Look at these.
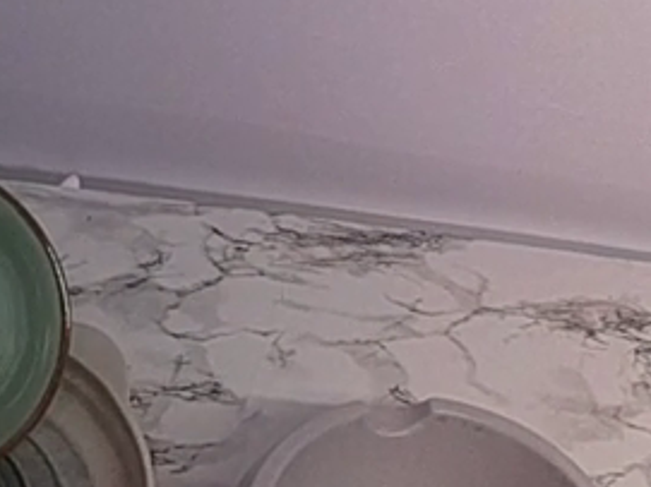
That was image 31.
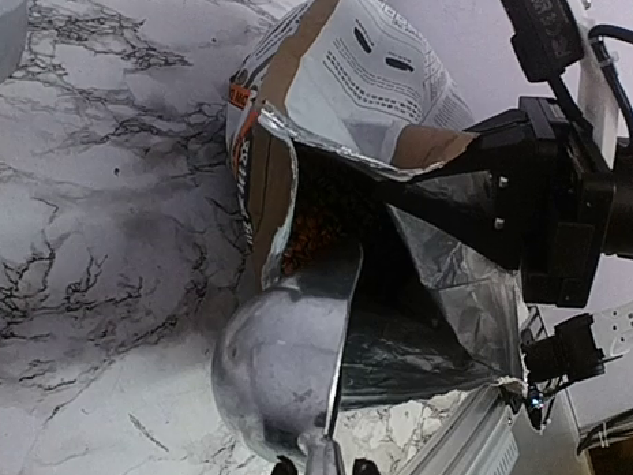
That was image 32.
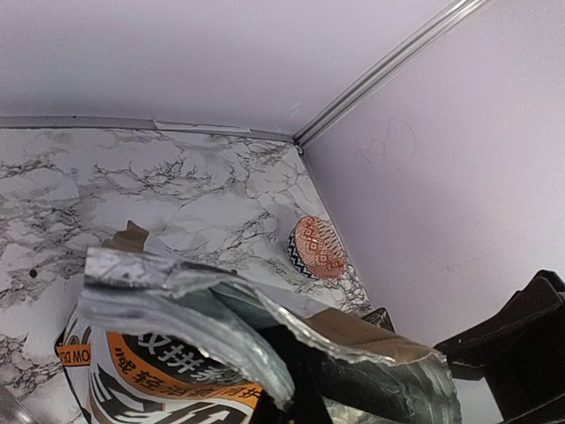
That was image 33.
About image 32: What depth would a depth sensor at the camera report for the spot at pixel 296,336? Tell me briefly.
11.7 centimeters from the camera.

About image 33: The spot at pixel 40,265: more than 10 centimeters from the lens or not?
Yes.

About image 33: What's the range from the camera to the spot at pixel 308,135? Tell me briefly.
I'd say 74.8 centimeters.

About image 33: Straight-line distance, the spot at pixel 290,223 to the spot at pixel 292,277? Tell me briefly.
About 11.2 centimeters, straight-line.

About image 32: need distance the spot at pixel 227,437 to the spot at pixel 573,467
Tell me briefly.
70.7 centimeters or so.

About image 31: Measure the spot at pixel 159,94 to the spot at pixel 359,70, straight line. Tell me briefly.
I'd say 12.6 centimeters.

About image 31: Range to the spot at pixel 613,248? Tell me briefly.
55.5 centimeters.

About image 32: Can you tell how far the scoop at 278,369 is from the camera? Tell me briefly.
Somewhere near 11.3 centimeters.

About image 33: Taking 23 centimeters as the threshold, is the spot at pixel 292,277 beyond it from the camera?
Yes.

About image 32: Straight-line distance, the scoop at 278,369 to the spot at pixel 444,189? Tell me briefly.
They're about 13.7 centimeters apart.

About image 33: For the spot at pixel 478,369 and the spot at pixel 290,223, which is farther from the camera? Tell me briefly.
The spot at pixel 290,223, I'd say.

